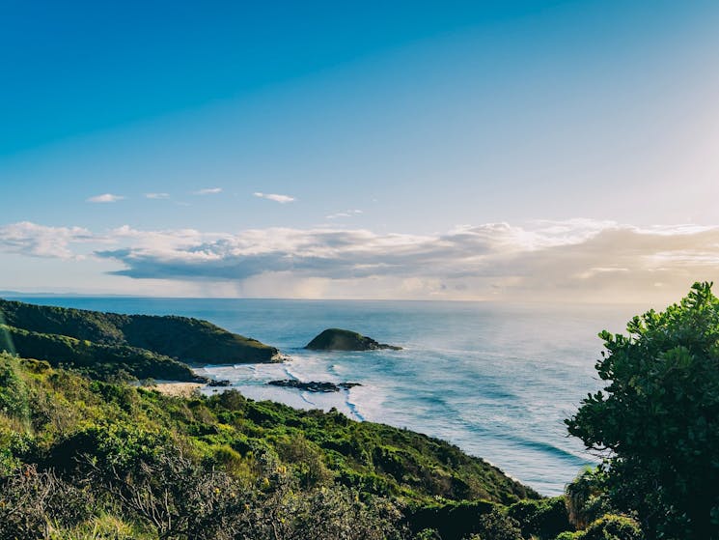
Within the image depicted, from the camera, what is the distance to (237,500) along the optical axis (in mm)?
8102

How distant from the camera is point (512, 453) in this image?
42.3 meters

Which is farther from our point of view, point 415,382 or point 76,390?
point 415,382

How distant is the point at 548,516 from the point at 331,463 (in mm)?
12595

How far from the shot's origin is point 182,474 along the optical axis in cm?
919

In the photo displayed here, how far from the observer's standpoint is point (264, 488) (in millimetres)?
10156

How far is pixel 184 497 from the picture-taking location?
867 cm

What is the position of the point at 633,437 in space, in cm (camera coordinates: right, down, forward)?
(476, 290, 779)

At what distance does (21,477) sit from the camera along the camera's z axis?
7.73 m

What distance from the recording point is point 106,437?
37.6 feet

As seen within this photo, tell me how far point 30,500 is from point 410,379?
243 feet

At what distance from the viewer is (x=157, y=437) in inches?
494

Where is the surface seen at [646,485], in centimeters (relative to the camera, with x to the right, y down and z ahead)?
(534, 401, 835)

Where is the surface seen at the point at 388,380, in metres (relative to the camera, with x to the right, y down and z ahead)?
(5.07, 19.25, 78.50)

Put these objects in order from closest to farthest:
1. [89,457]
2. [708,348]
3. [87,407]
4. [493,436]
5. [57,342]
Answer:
[708,348] → [89,457] → [87,407] → [493,436] → [57,342]

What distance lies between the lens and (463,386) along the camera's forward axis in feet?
230

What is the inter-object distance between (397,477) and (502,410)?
102 feet

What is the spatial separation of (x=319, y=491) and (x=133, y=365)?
247 ft

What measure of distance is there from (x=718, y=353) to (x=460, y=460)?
108 feet

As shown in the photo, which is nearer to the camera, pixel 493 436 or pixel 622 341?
pixel 622 341

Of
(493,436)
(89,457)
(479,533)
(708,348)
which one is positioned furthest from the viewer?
(493,436)

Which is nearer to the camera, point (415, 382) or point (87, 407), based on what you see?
point (87, 407)

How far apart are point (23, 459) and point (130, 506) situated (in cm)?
431
